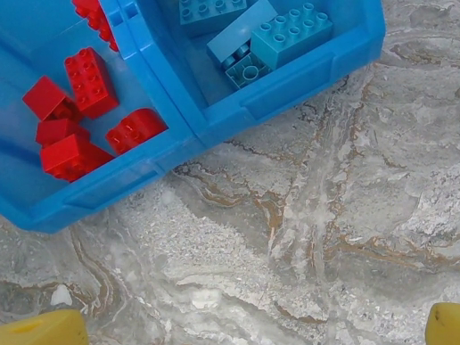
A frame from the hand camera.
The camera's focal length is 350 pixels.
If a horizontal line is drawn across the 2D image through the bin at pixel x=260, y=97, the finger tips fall below it.
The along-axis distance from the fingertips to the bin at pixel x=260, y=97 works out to 18.6 cm.
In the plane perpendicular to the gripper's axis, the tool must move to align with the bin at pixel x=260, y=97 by 0.5 cm to the right and 2.6 cm up.
